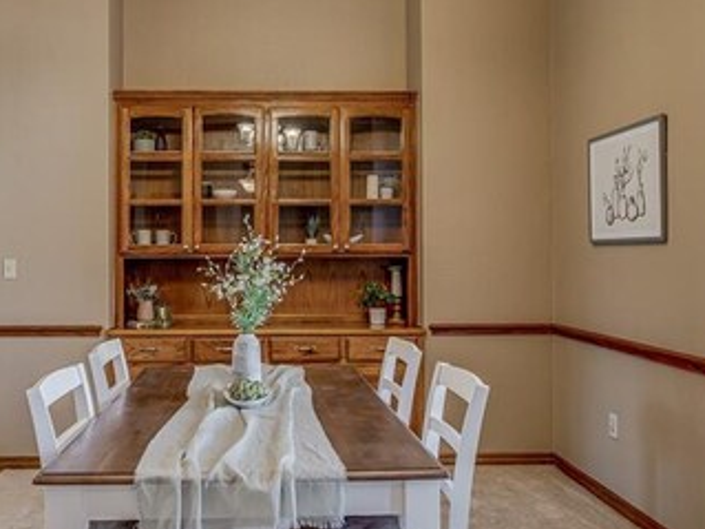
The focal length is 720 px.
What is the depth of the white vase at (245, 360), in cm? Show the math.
Opposite edges: (247, 333), (247, 380)
Real size ≈ 15.6 cm
Size in pixels = 380 - 333 = 47 px
Distance = focal length · real size / size in pixels = 720 · 15.6 / 47 = 239.0 cm
